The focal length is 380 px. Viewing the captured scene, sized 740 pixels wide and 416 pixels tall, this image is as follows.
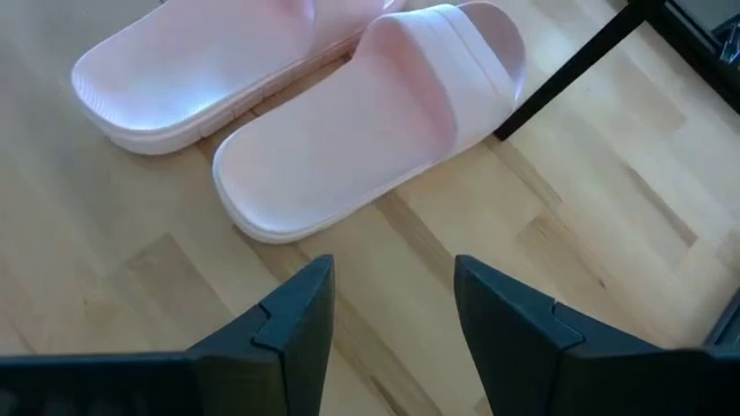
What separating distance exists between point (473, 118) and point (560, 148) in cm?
10.5

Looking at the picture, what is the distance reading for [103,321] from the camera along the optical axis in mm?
206

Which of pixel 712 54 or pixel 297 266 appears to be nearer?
pixel 297 266

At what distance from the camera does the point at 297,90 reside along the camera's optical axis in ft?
0.878

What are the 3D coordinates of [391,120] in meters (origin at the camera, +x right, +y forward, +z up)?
(0.015, 0.255, 0.060)

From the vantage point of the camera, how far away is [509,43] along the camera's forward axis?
30.4cm

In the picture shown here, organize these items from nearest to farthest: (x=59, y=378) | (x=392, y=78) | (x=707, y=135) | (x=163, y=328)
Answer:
(x=59, y=378)
(x=163, y=328)
(x=392, y=78)
(x=707, y=135)

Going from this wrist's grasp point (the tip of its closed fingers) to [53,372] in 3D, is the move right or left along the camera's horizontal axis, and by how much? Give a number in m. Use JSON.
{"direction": "left", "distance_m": 0.039}

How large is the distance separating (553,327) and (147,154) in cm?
23.7

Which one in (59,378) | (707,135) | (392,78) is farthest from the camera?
(707,135)

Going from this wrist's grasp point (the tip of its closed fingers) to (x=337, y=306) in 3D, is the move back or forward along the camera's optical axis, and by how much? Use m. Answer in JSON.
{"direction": "forward", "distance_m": 0.126}

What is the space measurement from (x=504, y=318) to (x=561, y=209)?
24.1 centimetres

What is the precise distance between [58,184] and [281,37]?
163mm

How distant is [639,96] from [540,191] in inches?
5.88

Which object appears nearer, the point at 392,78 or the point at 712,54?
the point at 392,78

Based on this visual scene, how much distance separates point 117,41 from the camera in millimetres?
222

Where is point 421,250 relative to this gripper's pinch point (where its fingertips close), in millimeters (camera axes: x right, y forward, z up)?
(25, 147, -9)

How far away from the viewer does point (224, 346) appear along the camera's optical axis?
57mm

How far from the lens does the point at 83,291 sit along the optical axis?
20.8cm

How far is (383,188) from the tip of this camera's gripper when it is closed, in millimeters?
133

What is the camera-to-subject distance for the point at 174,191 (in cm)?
23.3

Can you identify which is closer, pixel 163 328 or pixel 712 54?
pixel 163 328

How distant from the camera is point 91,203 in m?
0.221

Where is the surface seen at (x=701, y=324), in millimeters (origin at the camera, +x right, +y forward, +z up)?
(255, 285, -88)

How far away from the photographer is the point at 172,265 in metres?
0.222

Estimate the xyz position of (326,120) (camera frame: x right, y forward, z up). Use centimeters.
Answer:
(-2.7, 24.3, 5.7)

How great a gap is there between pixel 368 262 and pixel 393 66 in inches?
5.14
